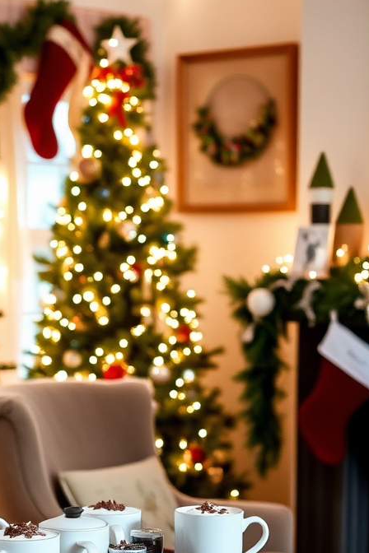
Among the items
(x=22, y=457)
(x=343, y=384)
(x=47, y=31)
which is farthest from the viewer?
(x=47, y=31)

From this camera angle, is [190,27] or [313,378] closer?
[313,378]

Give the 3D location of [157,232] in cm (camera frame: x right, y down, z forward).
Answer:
(-10, -17, 479)

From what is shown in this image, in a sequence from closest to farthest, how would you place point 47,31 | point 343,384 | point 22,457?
point 22,457, point 343,384, point 47,31

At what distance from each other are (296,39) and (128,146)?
867mm

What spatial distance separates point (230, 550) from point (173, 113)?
3.36m

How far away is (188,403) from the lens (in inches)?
188

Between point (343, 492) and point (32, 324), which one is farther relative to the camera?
point (32, 324)

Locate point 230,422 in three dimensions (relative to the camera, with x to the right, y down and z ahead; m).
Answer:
(0.18, 0.59, 4.90)

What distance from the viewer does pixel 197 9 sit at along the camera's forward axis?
543cm

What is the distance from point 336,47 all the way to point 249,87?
662 mm

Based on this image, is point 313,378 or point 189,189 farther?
point 189,189

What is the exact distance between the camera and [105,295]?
15.4 feet

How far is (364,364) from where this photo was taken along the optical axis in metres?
4.12

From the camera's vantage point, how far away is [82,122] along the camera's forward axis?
4925 mm

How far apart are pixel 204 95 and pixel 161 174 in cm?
57

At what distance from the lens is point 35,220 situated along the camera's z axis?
5.03m

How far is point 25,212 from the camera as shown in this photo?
4934 millimetres

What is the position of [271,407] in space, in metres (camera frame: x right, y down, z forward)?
(0.32, 0.48, 4.44)

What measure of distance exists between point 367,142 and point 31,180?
1.39 meters

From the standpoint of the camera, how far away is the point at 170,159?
18.1ft

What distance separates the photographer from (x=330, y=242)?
4501 millimetres

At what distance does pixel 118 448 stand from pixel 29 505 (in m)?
0.50
